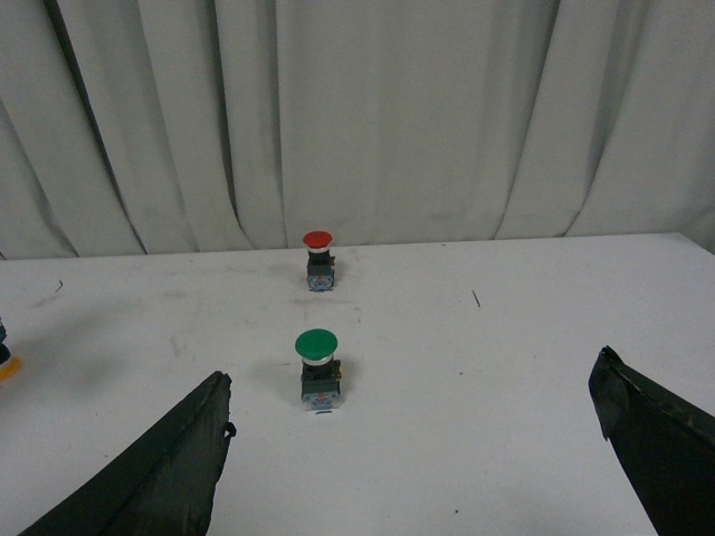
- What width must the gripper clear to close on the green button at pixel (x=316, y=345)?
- It measures about 37 mm.
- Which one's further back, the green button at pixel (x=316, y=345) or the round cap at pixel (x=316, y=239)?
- I'd go with the round cap.
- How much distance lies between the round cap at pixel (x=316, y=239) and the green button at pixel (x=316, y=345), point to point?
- Roughly 216 mm in a straight line.
